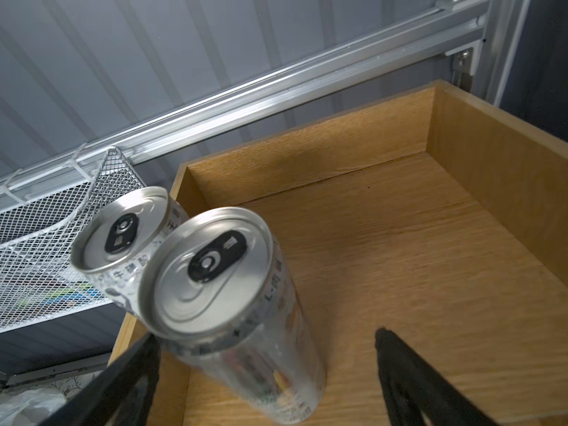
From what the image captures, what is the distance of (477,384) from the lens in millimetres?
161

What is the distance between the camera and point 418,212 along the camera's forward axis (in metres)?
0.26

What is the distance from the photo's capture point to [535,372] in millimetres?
158

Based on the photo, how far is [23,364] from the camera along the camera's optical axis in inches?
25.04

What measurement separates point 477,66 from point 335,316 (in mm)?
261

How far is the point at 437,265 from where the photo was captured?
0.704 ft

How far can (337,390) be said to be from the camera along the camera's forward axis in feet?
0.57

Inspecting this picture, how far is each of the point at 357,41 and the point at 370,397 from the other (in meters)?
0.28

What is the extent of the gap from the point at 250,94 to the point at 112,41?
133 millimetres

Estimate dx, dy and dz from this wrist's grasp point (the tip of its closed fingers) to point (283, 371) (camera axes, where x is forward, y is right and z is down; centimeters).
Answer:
(1.3, 0.6, 1.8)

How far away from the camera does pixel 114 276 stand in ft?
0.34

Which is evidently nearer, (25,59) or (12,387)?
(25,59)

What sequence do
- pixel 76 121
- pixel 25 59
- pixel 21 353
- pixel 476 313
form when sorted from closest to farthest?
pixel 476 313
pixel 25 59
pixel 76 121
pixel 21 353

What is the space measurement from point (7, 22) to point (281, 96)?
0.25 metres

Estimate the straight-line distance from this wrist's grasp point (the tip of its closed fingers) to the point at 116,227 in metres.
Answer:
0.09

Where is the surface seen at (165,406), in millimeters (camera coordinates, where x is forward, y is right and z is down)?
(165, -83, 127)

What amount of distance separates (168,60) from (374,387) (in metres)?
0.31

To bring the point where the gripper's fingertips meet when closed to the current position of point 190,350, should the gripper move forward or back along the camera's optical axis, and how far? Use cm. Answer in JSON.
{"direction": "back", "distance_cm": 2.0}

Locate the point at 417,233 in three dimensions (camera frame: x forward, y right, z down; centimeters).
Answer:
(24.0, 12.8, 1.8)

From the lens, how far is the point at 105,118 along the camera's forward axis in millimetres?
251

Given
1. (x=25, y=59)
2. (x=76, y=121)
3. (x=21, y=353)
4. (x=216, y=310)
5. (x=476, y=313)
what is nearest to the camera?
(x=216, y=310)

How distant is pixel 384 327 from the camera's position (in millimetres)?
193

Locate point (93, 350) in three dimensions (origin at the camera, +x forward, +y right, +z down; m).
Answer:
(0.627, -0.520, 0.350)

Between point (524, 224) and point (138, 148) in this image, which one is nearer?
point (524, 224)

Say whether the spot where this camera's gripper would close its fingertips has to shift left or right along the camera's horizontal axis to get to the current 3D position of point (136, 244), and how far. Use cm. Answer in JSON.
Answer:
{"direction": "left", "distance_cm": 6.1}

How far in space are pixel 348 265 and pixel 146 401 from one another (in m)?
0.19
